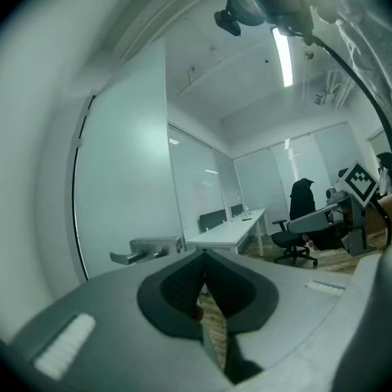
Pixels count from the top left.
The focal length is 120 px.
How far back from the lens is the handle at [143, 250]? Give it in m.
0.27
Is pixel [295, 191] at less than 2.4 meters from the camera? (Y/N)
Y
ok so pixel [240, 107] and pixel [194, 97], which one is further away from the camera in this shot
pixel [240, 107]
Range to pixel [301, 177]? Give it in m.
2.08
